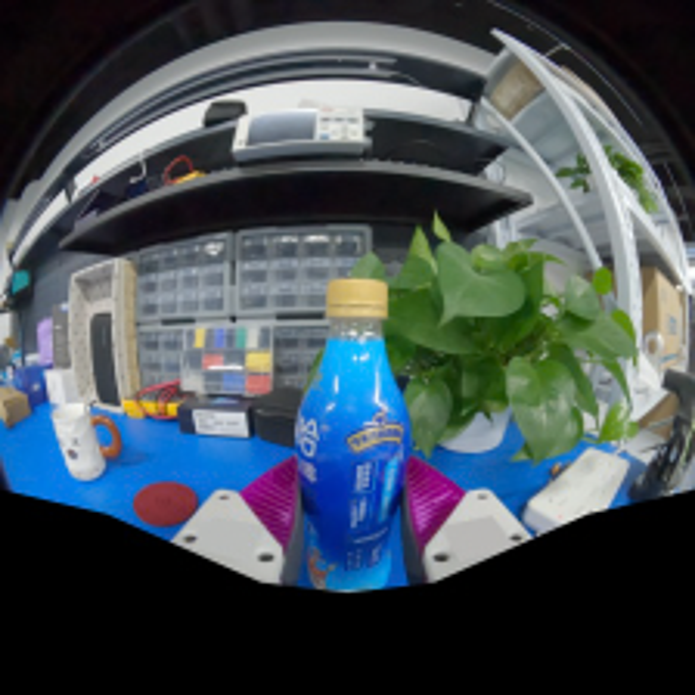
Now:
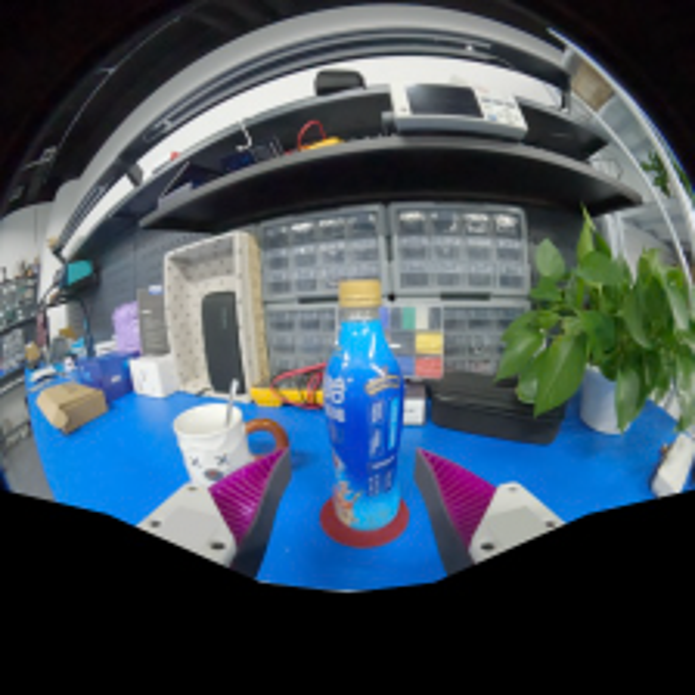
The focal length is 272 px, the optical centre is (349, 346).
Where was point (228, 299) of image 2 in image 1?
[106, 319]
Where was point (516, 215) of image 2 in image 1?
[360, 233]
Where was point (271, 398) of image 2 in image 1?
[135, 410]
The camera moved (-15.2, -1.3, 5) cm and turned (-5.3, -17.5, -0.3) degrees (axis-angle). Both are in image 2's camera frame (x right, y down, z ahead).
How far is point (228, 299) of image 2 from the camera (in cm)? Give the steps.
In image 1: (106, 319)
Lens distortion: too large to triangulate
Depth by eye ≈ 49.6 cm
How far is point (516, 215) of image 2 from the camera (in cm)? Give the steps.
In image 1: (360, 233)
Lens distortion: too large to triangulate
Depth by eye ≈ 40.7 cm
